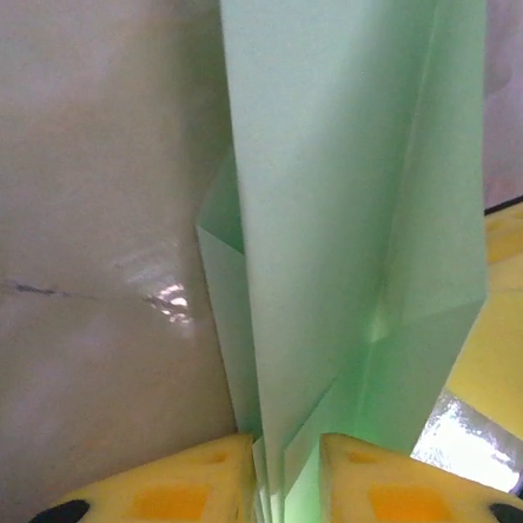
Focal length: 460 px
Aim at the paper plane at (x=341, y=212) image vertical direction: up
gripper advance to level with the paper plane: 0.7 inches
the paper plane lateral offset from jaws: right: 0.4 inches
